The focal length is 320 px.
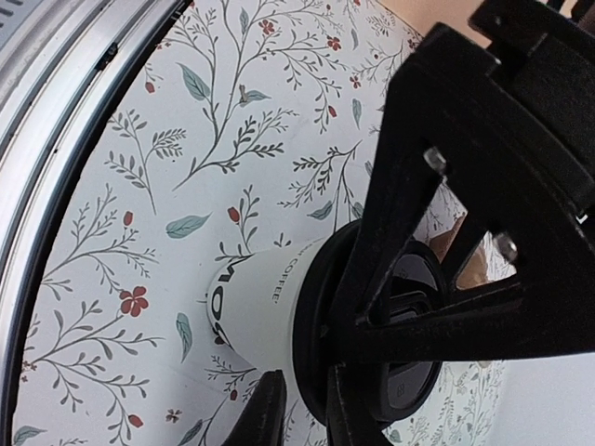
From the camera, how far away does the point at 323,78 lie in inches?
10.44

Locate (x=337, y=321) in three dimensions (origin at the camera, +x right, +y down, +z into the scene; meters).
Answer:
(0.011, 0.030, 0.091)

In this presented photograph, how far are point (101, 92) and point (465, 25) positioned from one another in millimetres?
453

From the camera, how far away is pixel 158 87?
183 mm

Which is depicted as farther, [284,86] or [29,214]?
[284,86]

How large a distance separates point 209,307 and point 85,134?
133 mm

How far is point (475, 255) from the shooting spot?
0.331 m

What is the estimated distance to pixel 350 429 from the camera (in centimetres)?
6.0

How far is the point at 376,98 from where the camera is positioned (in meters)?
0.305

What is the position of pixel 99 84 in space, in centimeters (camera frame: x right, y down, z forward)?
(-12.6, -8.7, 16.1)

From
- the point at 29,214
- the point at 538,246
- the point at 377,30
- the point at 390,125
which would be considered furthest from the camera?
the point at 377,30

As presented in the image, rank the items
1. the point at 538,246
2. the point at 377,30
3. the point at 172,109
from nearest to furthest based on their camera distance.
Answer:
the point at 538,246
the point at 172,109
the point at 377,30

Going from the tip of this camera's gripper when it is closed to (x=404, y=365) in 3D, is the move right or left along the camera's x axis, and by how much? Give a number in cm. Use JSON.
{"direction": "right", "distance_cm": 3.9}

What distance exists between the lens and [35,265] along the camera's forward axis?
13.5cm

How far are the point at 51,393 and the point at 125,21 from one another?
0.246 m

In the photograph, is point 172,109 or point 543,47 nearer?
point 543,47

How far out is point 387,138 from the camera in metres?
0.064

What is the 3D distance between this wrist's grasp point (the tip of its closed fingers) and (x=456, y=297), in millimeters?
82

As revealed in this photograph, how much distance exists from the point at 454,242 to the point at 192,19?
0.761ft

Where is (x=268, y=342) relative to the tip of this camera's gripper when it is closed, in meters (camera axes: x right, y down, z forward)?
(-0.013, -0.005, 0.025)

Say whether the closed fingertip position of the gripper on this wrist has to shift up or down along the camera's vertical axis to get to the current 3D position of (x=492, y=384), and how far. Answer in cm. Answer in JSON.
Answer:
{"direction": "down", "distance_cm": 23.9}

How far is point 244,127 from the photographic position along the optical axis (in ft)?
0.713

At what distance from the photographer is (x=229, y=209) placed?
0.678 feet

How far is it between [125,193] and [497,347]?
190mm

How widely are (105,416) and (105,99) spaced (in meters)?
0.198

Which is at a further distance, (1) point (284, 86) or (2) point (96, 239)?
(1) point (284, 86)

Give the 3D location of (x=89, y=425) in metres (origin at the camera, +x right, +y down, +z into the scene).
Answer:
(-0.129, 0.126, 0.137)
